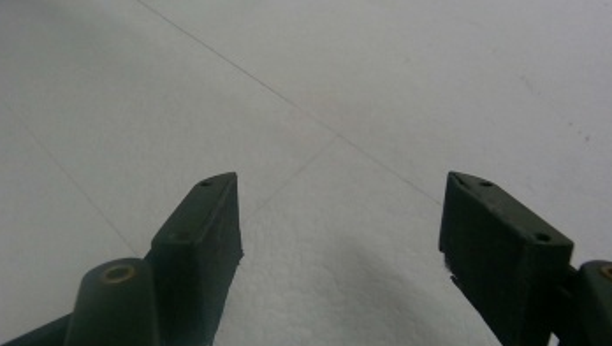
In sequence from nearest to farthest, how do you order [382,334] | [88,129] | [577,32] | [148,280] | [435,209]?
1. [148,280]
2. [382,334]
3. [435,209]
4. [88,129]
5. [577,32]

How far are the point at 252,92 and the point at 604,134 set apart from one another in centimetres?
16.0

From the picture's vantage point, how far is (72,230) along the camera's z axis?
0.15 m

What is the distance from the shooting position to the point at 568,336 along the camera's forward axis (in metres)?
0.06

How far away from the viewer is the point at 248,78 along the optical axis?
7.51 inches

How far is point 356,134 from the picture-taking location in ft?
0.56

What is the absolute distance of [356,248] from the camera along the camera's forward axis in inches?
5.55

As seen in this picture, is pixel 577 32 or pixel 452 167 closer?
pixel 452 167

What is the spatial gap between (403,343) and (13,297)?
0.446 ft

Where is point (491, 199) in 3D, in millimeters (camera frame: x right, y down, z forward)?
(40, 6, 81)

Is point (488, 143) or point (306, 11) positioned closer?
point (488, 143)

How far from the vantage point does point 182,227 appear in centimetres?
7.3

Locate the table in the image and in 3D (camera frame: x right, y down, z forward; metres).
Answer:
(463, 74), at (0.078, -0.049, 0.189)

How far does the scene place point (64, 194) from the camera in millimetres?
157

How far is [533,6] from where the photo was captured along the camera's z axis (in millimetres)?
217

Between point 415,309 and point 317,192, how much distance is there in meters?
0.06

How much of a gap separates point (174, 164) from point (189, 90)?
44mm

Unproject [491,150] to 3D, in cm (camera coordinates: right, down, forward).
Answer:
(8.0, -1.0, 16.4)
